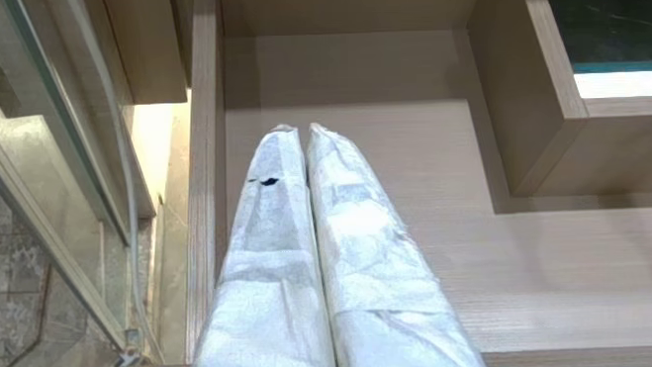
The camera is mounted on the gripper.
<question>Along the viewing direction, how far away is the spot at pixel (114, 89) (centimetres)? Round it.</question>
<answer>55</answer>
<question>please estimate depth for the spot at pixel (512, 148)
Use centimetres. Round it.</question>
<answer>54</answer>
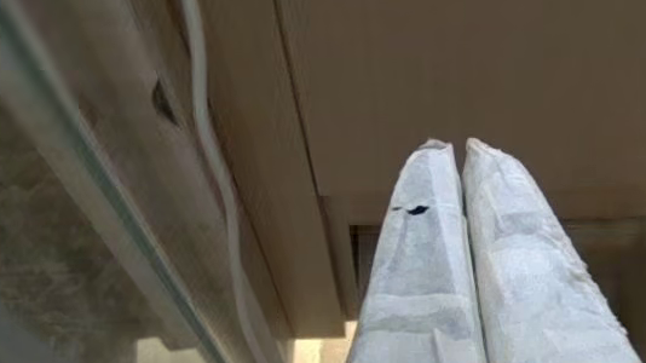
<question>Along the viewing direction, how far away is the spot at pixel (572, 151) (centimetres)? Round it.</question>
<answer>52</answer>
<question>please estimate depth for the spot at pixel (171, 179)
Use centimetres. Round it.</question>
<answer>46</answer>
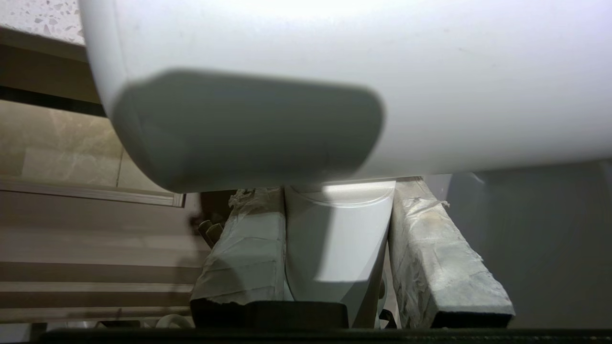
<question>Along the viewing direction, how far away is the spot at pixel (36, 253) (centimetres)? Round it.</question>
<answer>62</answer>
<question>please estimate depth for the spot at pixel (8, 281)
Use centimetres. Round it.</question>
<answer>57</answer>
